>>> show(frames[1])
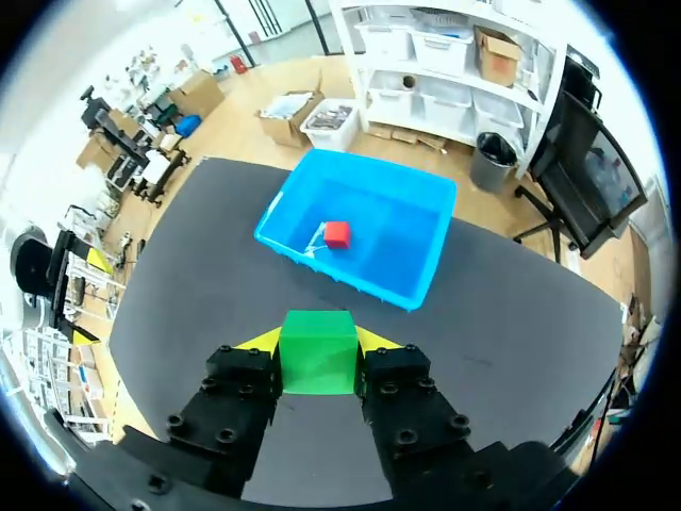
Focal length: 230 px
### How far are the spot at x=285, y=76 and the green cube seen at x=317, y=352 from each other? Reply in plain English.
312.2cm or so.

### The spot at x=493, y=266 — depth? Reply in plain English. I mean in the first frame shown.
Close to 25.1cm.

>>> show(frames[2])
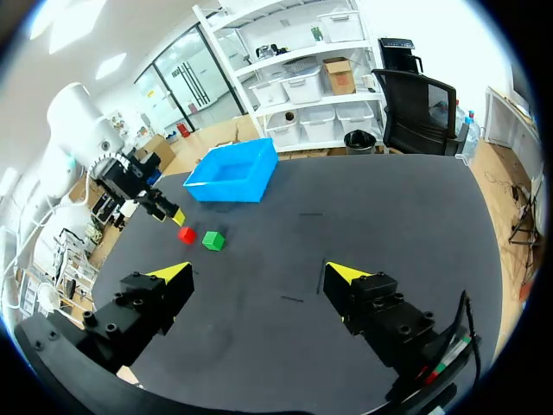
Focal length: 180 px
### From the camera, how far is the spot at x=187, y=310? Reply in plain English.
Maybe 28.7cm.

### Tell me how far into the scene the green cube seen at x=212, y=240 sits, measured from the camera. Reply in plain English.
34.9cm or so.

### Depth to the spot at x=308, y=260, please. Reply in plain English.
28.0cm from the camera.

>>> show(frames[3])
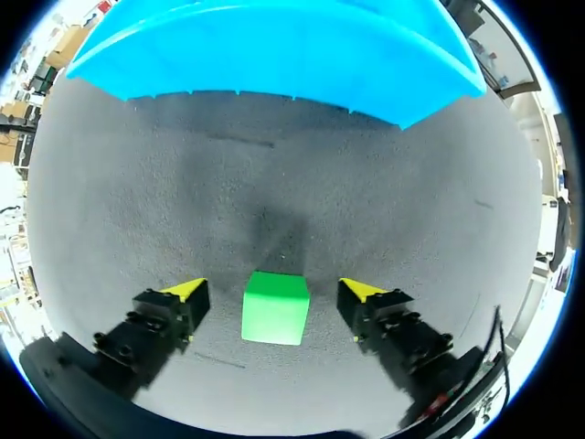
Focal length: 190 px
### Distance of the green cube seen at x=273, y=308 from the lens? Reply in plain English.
Around 7.4cm.

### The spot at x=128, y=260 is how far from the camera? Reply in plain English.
Somewhere near 10.4cm.

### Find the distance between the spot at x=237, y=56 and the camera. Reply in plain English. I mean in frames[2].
Depth: 235.4cm.

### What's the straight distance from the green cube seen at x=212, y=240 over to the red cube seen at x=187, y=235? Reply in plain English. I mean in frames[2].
approx 9.6cm

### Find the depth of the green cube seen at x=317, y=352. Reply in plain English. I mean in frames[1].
Roughly 9.2cm.

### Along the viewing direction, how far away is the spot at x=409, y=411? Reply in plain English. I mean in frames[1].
Somewhere near 5.5cm.

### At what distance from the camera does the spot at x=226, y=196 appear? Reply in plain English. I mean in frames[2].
Approximately 44.2cm.

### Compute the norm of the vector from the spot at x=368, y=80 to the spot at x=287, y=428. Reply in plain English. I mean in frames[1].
~162.5cm

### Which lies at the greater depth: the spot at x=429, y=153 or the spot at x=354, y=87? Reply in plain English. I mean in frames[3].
The spot at x=429, y=153 sits farther back.

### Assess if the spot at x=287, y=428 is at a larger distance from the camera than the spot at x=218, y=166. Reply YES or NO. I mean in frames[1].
NO.

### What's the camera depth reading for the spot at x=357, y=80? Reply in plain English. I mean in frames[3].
The depth is 6.7cm.

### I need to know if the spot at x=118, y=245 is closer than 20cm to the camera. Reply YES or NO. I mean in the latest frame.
YES.

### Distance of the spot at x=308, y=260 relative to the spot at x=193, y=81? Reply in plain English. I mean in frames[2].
roughly 409.1cm

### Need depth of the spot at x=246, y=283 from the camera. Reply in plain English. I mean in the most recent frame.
I'd say 10.3cm.

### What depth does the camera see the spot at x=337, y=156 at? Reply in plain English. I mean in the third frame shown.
About 9.7cm.

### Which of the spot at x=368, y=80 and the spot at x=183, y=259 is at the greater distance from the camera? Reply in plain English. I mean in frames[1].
The spot at x=368, y=80.

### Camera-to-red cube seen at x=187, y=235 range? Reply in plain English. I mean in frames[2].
Around 40.1cm.

